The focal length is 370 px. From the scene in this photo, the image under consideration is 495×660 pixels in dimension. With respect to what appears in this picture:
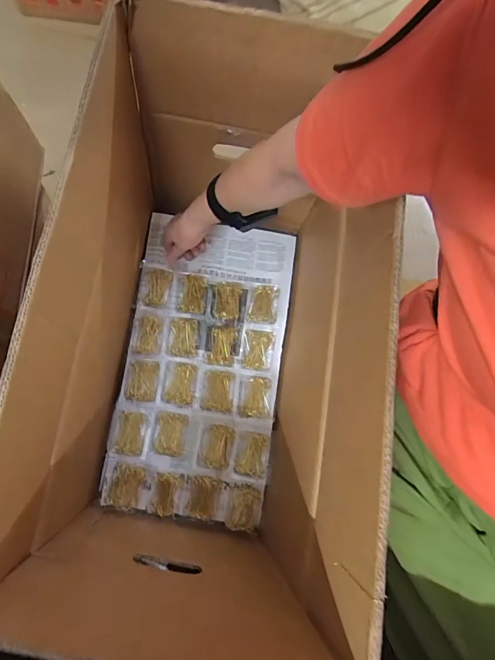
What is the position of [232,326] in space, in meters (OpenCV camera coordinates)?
(-0.038, -0.005, 0.719)

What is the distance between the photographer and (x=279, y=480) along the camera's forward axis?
0.63 metres

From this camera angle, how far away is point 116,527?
527mm

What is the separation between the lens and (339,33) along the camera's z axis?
434mm

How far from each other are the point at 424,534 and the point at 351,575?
0.13 metres

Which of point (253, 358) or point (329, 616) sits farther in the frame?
point (253, 358)

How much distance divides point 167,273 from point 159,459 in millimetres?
345

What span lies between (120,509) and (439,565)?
0.46 metres

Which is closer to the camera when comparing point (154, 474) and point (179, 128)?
point (179, 128)

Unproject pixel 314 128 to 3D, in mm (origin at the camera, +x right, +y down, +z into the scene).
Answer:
(47, -154, 303)

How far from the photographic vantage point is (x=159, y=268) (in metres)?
0.70

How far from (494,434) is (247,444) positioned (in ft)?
1.31

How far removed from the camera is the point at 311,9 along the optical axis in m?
1.11

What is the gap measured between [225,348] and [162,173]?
0.33 meters

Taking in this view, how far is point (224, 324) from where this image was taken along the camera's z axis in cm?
71.4

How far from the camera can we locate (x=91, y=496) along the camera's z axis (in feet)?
1.96

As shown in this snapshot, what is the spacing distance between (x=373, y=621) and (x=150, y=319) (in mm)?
548

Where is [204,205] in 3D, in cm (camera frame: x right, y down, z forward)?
(-7.0, -18.0, 54.8)

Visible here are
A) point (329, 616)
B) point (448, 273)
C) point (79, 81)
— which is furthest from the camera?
point (79, 81)

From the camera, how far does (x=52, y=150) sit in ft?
4.21

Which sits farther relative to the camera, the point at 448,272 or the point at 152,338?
the point at 152,338

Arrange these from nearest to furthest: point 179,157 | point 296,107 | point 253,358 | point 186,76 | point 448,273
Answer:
point 448,273 → point 186,76 → point 296,107 → point 179,157 → point 253,358

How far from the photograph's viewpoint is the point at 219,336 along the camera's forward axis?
0.70 m
